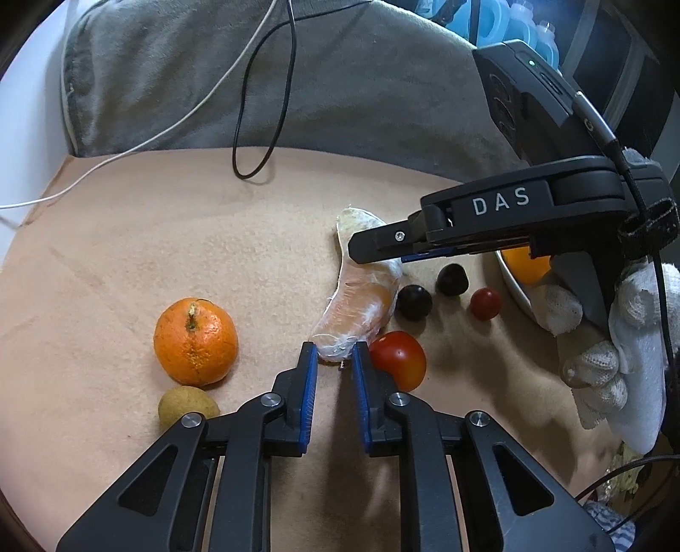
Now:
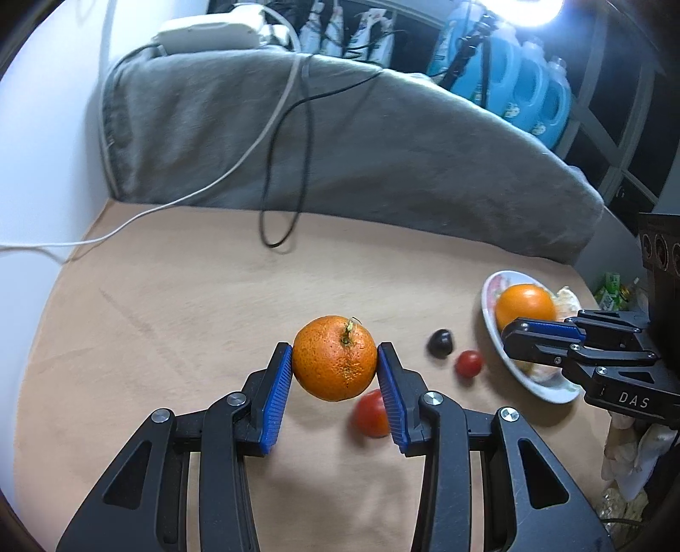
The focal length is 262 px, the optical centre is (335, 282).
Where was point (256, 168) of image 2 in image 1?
[230, 99]
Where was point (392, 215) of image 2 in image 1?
[380, 150]
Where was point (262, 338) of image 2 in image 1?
[236, 278]
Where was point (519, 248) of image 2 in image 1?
hidden
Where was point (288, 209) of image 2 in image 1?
[264, 144]
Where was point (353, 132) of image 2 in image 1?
[339, 57]
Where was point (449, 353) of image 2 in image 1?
[461, 293]
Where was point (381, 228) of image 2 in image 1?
[369, 163]
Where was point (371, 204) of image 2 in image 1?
[357, 137]
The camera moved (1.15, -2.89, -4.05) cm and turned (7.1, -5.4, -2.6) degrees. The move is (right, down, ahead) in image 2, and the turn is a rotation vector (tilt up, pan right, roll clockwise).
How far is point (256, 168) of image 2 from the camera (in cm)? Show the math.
In image 1: (230, 99)
Lens distortion: too large to triangulate
Depth: about 26.5 cm
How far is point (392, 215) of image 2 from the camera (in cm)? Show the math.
In image 1: (380, 150)
Lens distortion: too large to triangulate
Depth: about 32.6 cm
